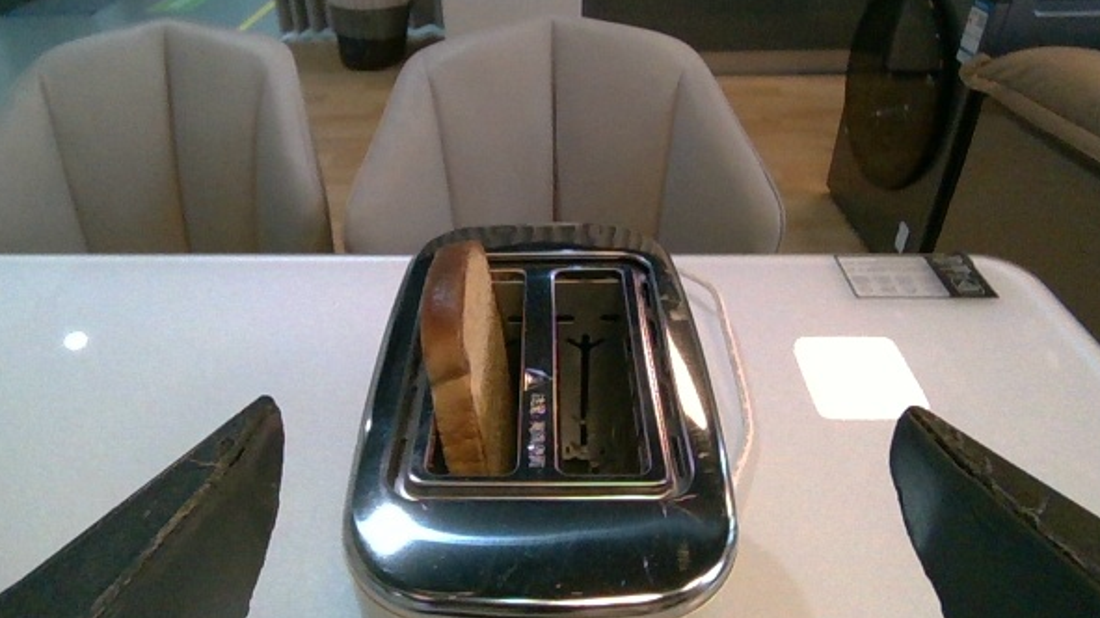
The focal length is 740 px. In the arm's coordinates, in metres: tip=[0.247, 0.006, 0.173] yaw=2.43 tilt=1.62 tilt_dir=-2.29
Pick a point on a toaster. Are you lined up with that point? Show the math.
Toaster: at (544, 523)
Spot straight below the gripper: below the image
Gap right in the image ≈ -0.006 m
Gap up in the image ≈ 0.117 m
Image right, in the arm's axes = (cos(yaw), sin(yaw)) = (cos(2.43), sin(2.43)) = (-0.757, 0.653)
Image up, in the arm's axes = (-sin(yaw), cos(yaw)) = (-0.653, -0.757)
Move = gap right × image right + gap up × image up = -0.006 × (-0.757, 0.653) + 0.117 × (-0.653, -0.757) = (-0.072, -0.092) m
Goal = tip + move = (0.247, 0.006) + (-0.072, -0.092) = (0.175, -0.086) m
Length of the move = √((-0.072)² + (-0.092)²) = 0.117 m
Lined up (within 0.02 m)? 0.117 ≥ 0.02, so no
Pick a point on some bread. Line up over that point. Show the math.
Bread: at (466, 360)
Spot straight below the gripper: below the image
Gap right in the image ≈ -0.036 m
Gap up in the image ≈ 0.176 m
Image right, in the arm's axes = (cos(yaw), sin(yaw)) = (cos(2.43), sin(2.43)) = (-0.757, 0.653)
Image up, in the arm's axes = (-sin(yaw), cos(yaw)) = (-0.653, -0.757)
Move = gap right × image right + gap up × image up = -0.036 × (-0.757, 0.653) + 0.176 × (-0.653, -0.757) = (-0.088, -0.157) m
Goal = tip + move = (0.247, 0.006) + (-0.088, -0.157) = (0.159, -0.151) m
Length of the move = √((-0.088)² + (-0.157)²) = 0.180 m
Lined up before moving (within 0.02 m)? 0.180 ≥ 0.02, so no
